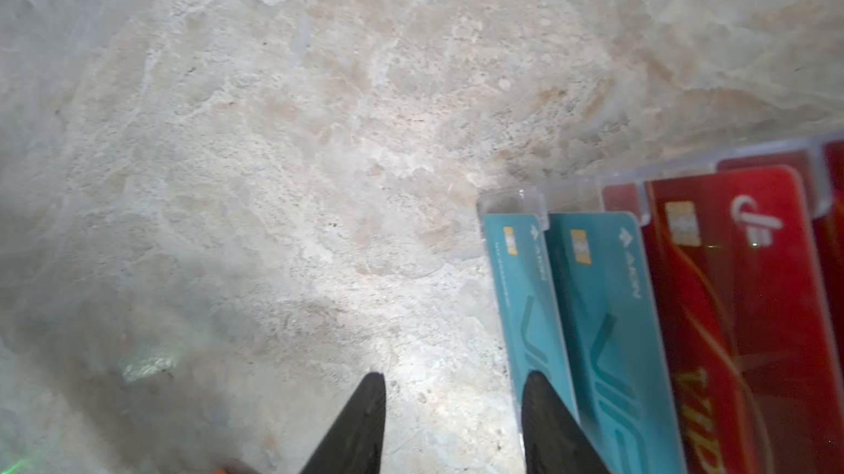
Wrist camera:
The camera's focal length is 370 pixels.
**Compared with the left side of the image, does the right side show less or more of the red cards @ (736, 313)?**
More

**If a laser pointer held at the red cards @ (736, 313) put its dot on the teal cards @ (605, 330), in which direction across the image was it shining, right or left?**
Left

